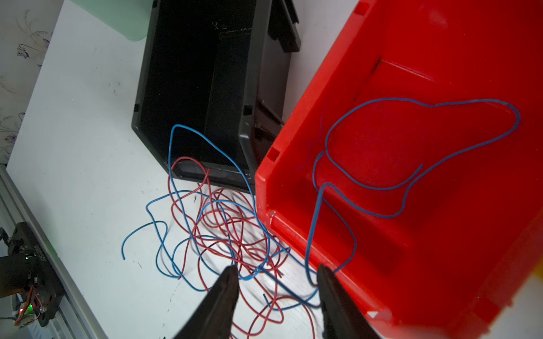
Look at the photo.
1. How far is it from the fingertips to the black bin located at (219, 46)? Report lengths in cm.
24.3 centimetres.
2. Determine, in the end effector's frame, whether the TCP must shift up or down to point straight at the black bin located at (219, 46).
Up.
